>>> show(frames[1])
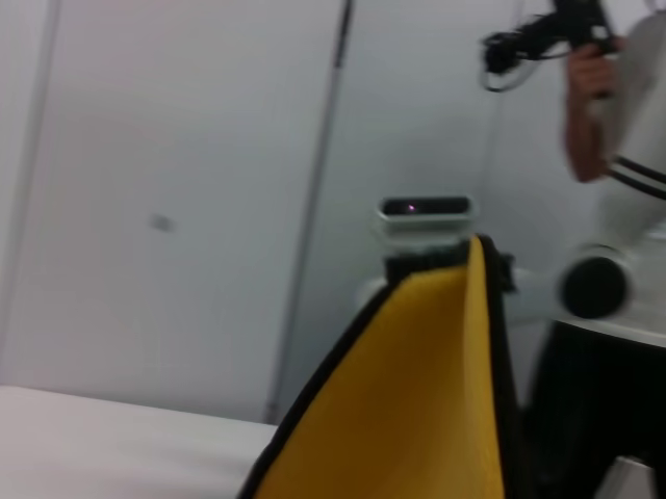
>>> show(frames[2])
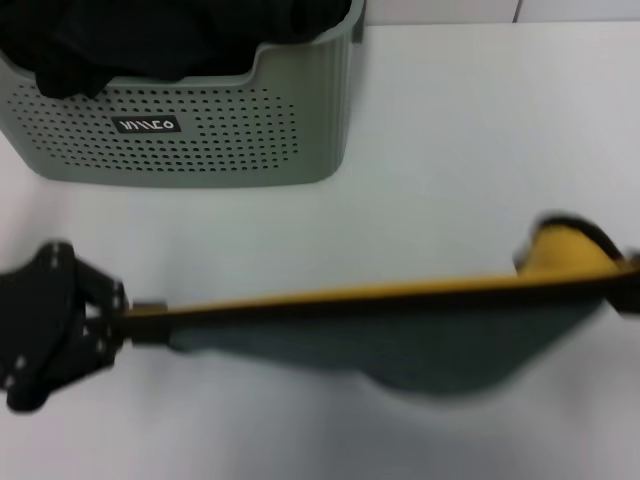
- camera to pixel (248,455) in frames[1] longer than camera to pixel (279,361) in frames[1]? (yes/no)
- No.
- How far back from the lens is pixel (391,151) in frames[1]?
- About 59.8 inches.
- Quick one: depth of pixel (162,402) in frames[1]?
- About 35.0 inches.
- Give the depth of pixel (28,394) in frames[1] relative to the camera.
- About 33.1 inches.
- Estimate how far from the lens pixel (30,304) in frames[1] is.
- About 33.8 inches.
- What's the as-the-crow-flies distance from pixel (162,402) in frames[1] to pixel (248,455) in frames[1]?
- About 8.0 inches.
